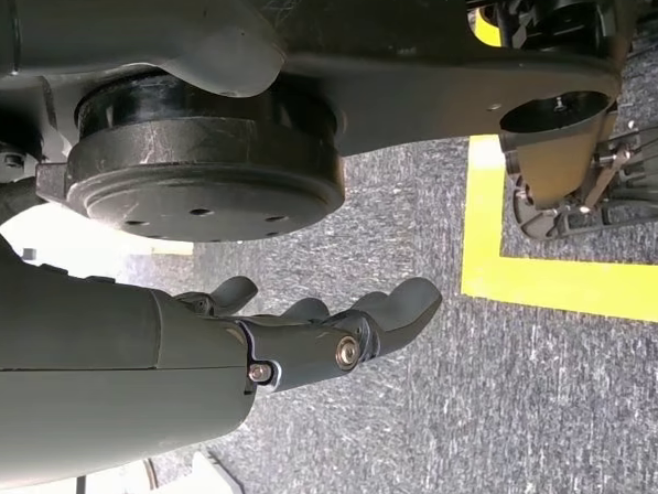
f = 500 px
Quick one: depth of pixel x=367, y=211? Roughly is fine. It's 89 cm away.
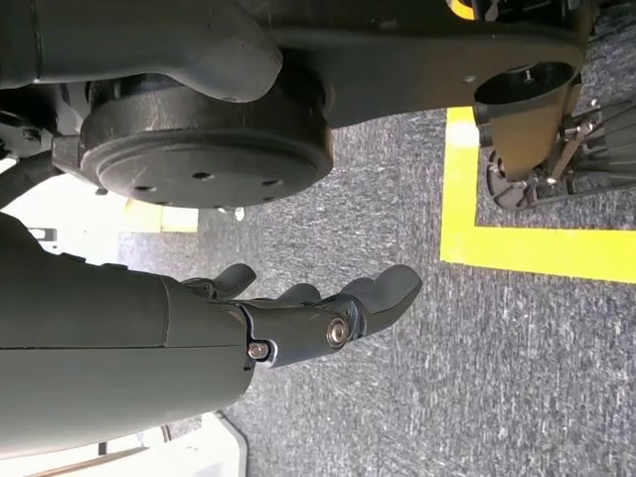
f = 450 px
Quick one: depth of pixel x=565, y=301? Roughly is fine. It's 61 cm away.
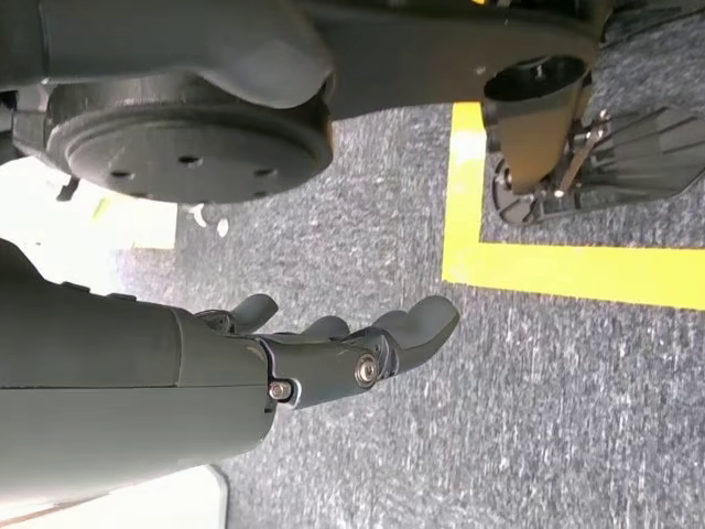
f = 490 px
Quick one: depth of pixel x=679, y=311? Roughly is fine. It's 58 cm away.
